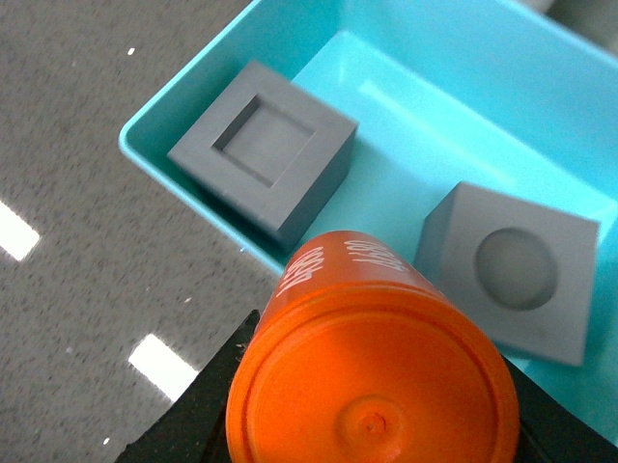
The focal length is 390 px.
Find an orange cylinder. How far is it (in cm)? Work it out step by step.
Pixel: (363, 368)
Edges: (248, 347), (494, 347)
Size in pixels = 494 - 248 = 246 px
Physical size ≈ 3.9 cm
Distance from the camera = focal length · physical size / size in pixels = 390 · 3.9 / 246 = 6.2 cm
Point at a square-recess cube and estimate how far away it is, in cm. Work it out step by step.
Pixel: (268, 149)
Edges: (228, 204), (311, 96)
Size in pixels = √((311 - 228)² + (204 - 96)²) = 136 px
Physical size ≈ 9.2 cm
Distance from the camera = focal length · physical size / size in pixels = 390 · 9.2 / 136 = 26.4 cm
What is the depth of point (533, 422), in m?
0.063
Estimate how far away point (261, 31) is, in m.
0.277
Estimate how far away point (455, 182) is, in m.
0.326
